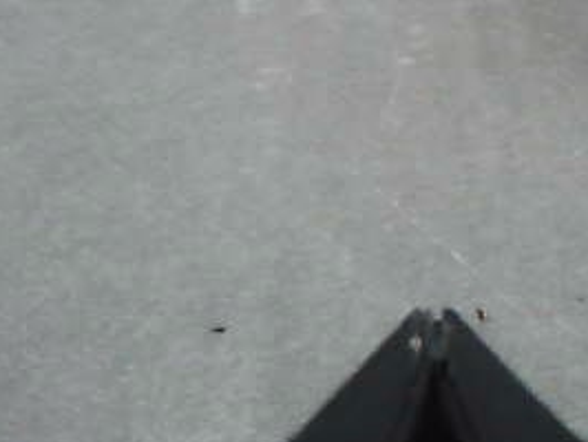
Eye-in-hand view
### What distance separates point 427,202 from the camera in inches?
12.3 inches

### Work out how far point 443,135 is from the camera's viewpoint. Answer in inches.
13.3 inches

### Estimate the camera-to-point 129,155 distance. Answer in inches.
13.9 inches

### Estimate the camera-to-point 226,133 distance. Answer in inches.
14.0 inches

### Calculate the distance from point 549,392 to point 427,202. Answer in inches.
3.2 inches

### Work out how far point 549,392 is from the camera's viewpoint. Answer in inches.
9.9 inches

